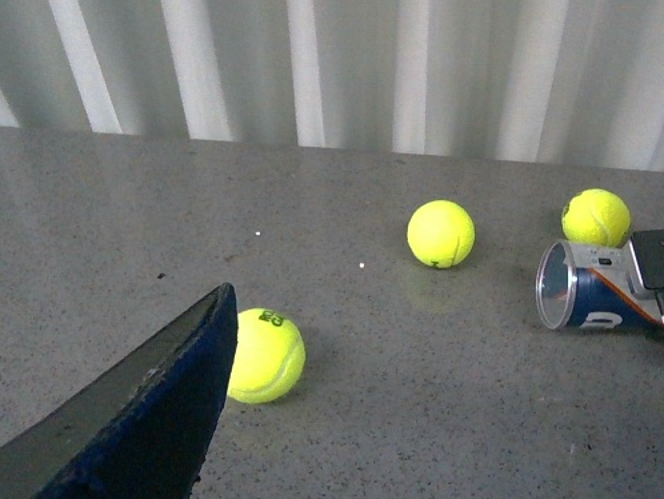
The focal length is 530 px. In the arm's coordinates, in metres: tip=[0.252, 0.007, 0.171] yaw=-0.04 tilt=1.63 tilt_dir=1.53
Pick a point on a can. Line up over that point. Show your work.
Can: at (583, 286)
Where the gripper would land: below the picture
Offset right in the picture: about 0.132 m
Offset up in the picture: about 0.242 m
Picture right, in the arm's axes = (cos(yaw), sin(yaw)) = (cos(-0.04), sin(-0.04)) = (0.999, -0.040)
Picture up, in the arm's axes = (-sin(yaw), cos(yaw)) = (0.040, 0.999)
Move = offset right * picture right + offset up * picture up = 0.132 * (0.999, -0.040) + 0.242 * (0.040, 0.999) = (0.142, 0.236) m
Goal = tip + move = (0.252, 0.007) + (0.142, 0.236) = (0.394, 0.243) m
Distance to move = sqrt(0.142^2 + 0.236^2) = 0.275 m
Lined up to begin with (within 0.02 m)? 0.275 >= 0.02, so no
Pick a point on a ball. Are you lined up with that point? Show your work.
Ball: at (442, 230)
Where the gripper would land: below the picture
Offset right in the picture: about 0.036 m
Offset up in the picture: about 0.355 m
Picture right, in the arm's axes = (cos(yaw), sin(yaw)) = (cos(-0.04), sin(-0.04)) = (0.999, -0.040)
Picture up, in the arm's axes = (-sin(yaw), cos(yaw)) = (0.040, 0.999)
Move = offset right * picture right + offset up * picture up = 0.036 * (0.999, -0.040) + 0.355 * (0.040, 0.999) = (0.050, 0.353) m
Goal = tip + move = (0.252, 0.007) + (0.050, 0.353) = (0.302, 0.360) m
Distance to move = sqrt(0.050^2 + 0.353^2) = 0.357 m
Lined up (within 0.02 m)? 0.357 >= 0.02, so no
